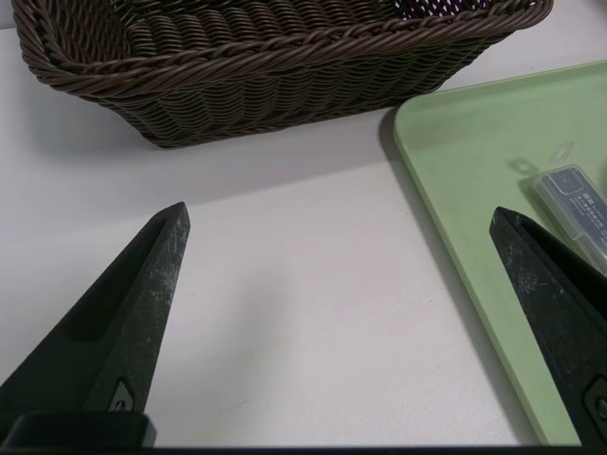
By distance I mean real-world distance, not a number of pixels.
**Question:** What is the Euclidean distance between pixel x=436, y=315 and pixel x=215, y=330? A rough figure will do.
**Answer:** around 5 inches

**Question:** Range to pixel x=510, y=419? A rough figure will do.
**Answer:** around 9 inches

**Question:** At what distance from the camera does pixel x=436, y=315 appear? A rough figure will do.
**Answer:** around 10 inches

**Question:** Which of pixel x=279, y=229 and pixel x=559, y=146 is at the front, depth-wise?
**Answer:** pixel x=279, y=229

**Question:** I want to know how far pixel x=480, y=248 is from the camera. A rough figure will do.
**Answer:** around 10 inches

**Question:** Is it pixel x=238, y=132 or pixel x=215, y=330 that's farther from the camera?
**Answer:** pixel x=238, y=132

